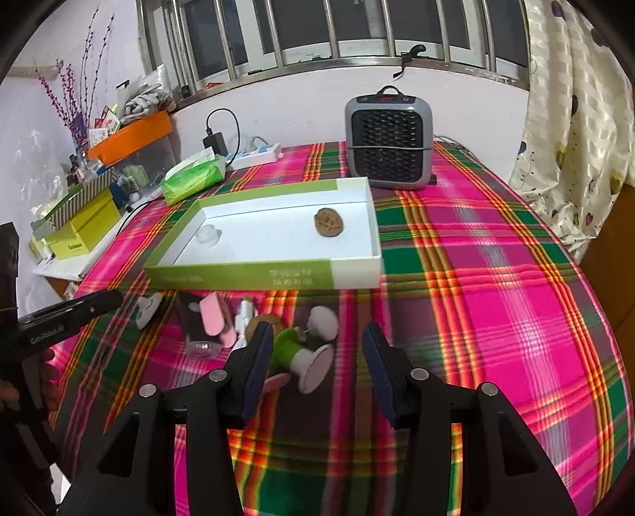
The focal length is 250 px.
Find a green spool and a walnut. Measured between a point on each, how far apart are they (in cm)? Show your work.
Green spool: at (291, 349), depth ≈ 14.5 cm
Walnut: at (329, 222), depth ≈ 24.4 cm
Offset across the image ≈ 10.0 cm
Depth offset = 24.4 - 14.5 = 9.9 cm
Total distance = sqrt(offset across the image^2 + depth offset^2) = sqrt(10.0^2 + 9.9^2) = 14.1 cm
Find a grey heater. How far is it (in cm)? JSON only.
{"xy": [387, 143], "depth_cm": 27.4}
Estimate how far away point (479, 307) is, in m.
0.166
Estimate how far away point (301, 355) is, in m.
0.140
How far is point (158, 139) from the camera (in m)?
0.526
